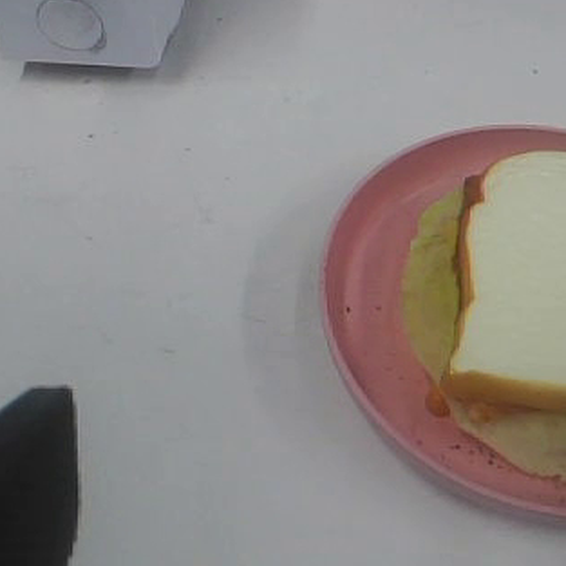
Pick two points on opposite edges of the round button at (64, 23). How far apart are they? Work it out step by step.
Actual size: about 3.5 cm
Opposite edges: (38, 23), (102, 23)
Size in the image = 102 - 38 = 64 px
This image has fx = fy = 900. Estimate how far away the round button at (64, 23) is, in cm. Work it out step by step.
Depth = focal length * actual size / size in the image = 900 * 3.5 / 64 = 49.2 cm
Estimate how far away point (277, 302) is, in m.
0.433
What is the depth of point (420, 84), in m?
0.545
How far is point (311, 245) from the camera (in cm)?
45.8
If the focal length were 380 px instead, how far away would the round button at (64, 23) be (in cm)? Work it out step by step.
Depth = focal length * actual size / size in the image = 380 * 3.5 / 64 = 20.8 cm
